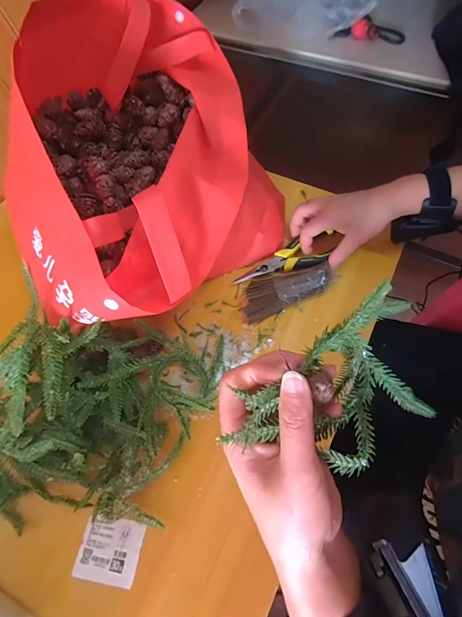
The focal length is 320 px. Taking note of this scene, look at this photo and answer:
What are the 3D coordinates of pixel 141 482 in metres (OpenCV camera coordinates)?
(-0.081, 0.162, 0.336)

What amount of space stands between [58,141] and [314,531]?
0.472 metres

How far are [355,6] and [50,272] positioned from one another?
0.612 m

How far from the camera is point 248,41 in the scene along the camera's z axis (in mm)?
557

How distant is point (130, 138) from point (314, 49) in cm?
38.4

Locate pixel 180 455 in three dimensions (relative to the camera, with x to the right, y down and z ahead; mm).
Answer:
(-49, 152, 364)

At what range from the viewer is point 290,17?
1.673ft

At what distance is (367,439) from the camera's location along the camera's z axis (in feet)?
0.650

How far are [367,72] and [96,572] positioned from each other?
752 mm

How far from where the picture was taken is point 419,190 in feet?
1.058

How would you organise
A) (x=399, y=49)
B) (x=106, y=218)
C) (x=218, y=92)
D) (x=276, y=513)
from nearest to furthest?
(x=276, y=513)
(x=106, y=218)
(x=218, y=92)
(x=399, y=49)

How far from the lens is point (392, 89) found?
473 mm

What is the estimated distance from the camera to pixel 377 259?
1.388 feet

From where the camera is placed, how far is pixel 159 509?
349mm

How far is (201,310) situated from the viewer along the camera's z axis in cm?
42.2

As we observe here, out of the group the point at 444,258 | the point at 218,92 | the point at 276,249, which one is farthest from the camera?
the point at 444,258

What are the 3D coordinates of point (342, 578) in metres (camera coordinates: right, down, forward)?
(0.065, 0.151, 0.193)

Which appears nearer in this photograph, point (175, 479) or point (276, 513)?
point (276, 513)

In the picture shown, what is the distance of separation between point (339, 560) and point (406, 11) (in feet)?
2.842

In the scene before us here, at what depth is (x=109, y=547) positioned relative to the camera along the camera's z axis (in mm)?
348

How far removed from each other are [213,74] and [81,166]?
201mm

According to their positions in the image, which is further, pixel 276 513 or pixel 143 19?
pixel 143 19

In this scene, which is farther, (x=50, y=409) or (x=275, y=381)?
(x=50, y=409)
